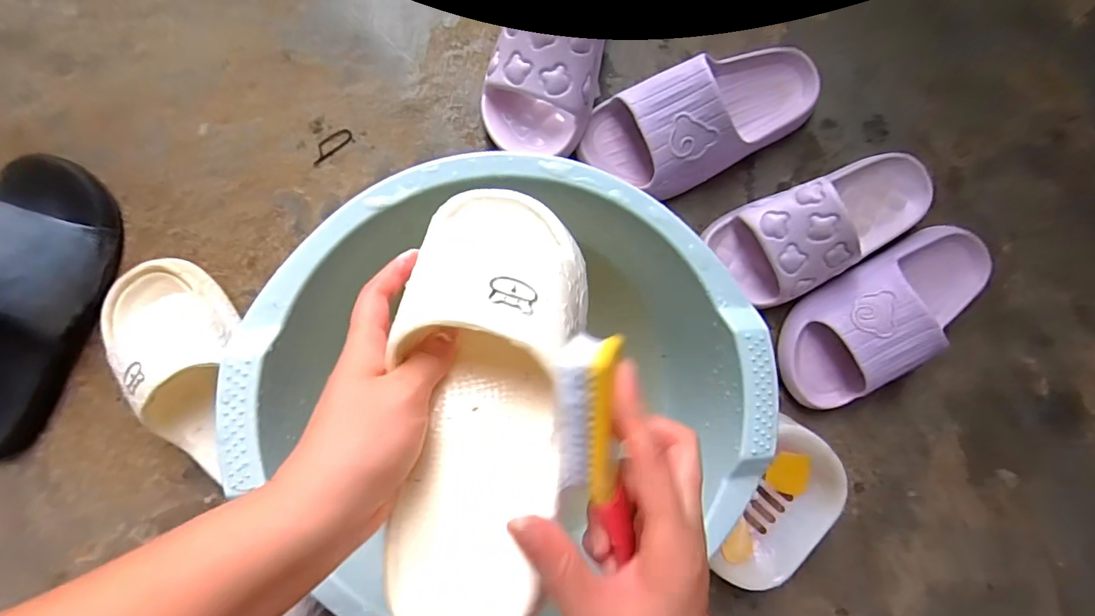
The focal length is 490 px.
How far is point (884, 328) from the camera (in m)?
0.460
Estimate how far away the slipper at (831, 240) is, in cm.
48.7
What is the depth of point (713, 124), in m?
0.446
